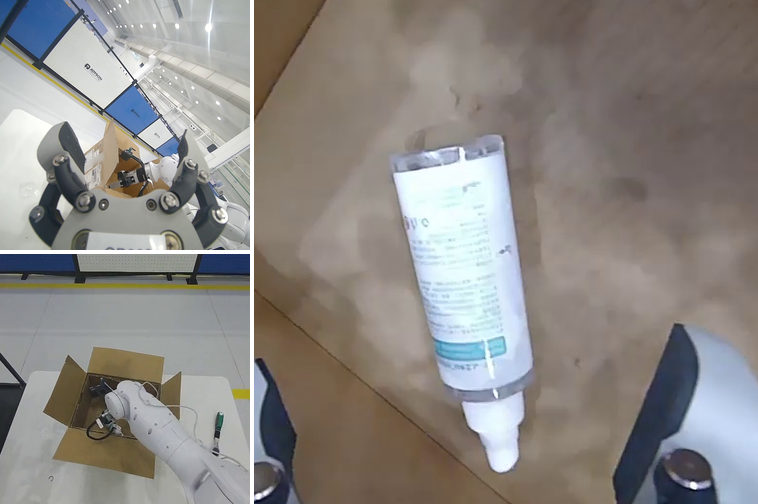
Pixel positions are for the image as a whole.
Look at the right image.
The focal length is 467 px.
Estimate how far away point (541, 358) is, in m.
0.217
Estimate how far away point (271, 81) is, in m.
0.173
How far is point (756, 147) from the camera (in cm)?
16.7
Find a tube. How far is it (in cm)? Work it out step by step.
Pixel: (460, 270)
Edge pixels: (426, 316), (523, 298)
Span in pixels = sqrt((523 - 426)^2 + (316 - 298)^2) = 99 px
Real span: about 3.8 cm
Depth = focal length * real span / span in pixels = 467 * 3.8 / 99 = 17.9 cm
